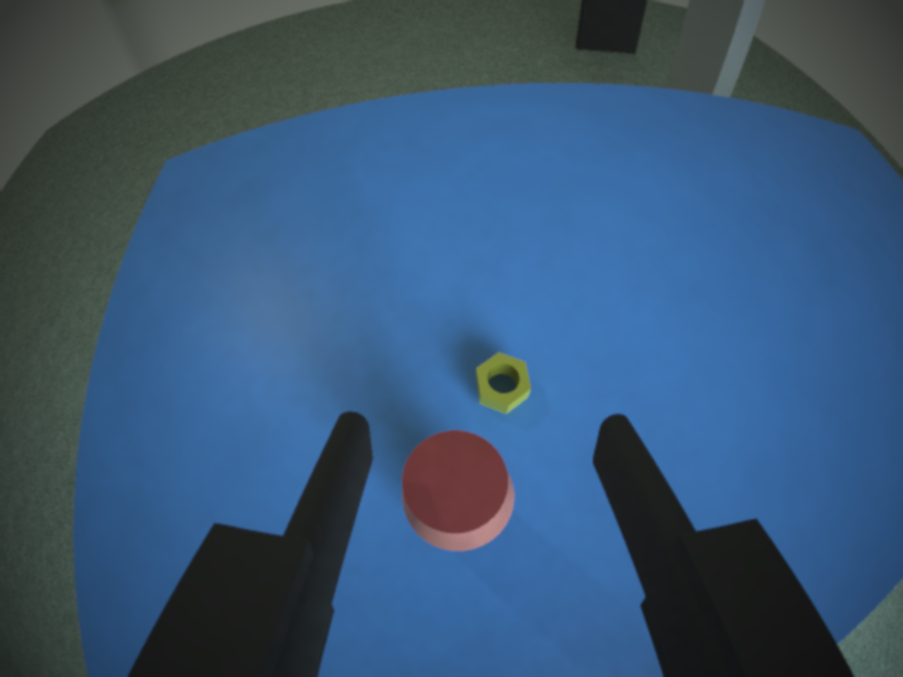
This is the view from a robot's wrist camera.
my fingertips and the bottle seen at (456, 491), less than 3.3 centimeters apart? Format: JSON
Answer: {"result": true}
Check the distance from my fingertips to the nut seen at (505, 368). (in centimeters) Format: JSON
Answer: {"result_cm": 16.1}
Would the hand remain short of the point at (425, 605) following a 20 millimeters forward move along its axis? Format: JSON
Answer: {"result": true}
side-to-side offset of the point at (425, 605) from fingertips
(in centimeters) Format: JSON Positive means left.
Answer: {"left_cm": 2.5}
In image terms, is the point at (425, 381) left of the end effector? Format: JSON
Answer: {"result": true}
